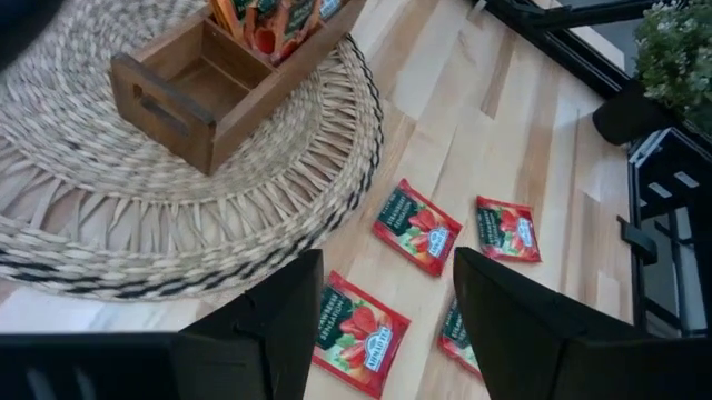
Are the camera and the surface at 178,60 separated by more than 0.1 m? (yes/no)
Yes.
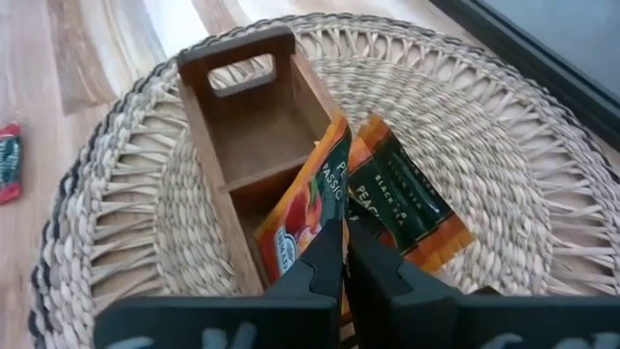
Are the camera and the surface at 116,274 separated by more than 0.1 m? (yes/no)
Yes.
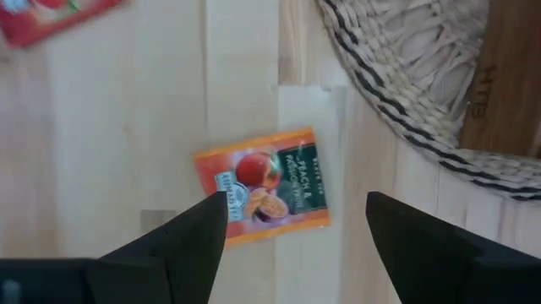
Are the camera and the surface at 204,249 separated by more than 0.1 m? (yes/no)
No.
